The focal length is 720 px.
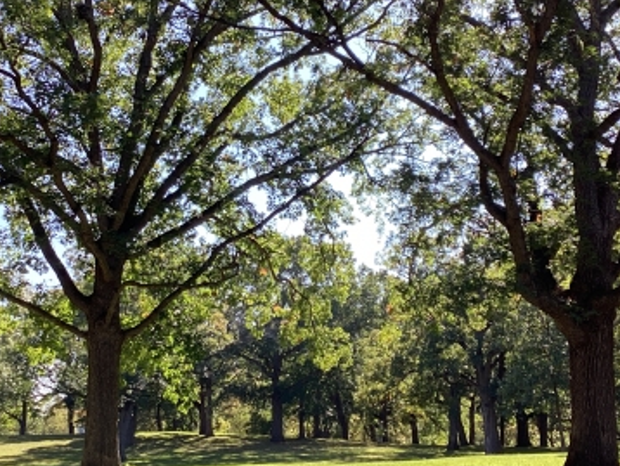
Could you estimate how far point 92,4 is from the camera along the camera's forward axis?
1495 centimetres

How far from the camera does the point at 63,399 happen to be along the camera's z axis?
64363mm

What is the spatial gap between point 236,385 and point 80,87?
47902 mm

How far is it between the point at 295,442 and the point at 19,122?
1615 inches

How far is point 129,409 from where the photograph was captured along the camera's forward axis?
44828 mm

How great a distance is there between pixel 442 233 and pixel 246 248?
4.52 metres

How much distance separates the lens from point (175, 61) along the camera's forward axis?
14.6 metres

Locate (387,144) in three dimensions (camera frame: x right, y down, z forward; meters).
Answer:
(1.75, -2.02, 16.43)

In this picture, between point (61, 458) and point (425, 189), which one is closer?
point (425, 189)

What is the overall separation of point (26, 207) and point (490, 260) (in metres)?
9.24

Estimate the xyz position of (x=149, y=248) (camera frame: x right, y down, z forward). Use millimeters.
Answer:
(-3257, 309, 14627)

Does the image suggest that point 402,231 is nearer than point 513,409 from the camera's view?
Yes

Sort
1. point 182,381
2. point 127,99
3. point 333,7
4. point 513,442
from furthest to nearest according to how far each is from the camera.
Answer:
point 513,442, point 182,381, point 127,99, point 333,7

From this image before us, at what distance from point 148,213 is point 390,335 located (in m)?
6.57

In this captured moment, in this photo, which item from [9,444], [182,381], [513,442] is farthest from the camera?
[513,442]

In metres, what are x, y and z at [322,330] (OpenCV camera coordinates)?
(0.32, 2.46, 18.55)

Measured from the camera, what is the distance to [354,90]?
14070 mm

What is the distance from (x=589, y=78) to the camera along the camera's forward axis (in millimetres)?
13106

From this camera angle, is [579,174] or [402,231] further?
[402,231]

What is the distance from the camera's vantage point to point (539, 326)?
121ft

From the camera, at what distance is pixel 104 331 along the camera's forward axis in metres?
15.0

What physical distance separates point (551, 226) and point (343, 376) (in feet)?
138

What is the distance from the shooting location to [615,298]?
1285 cm
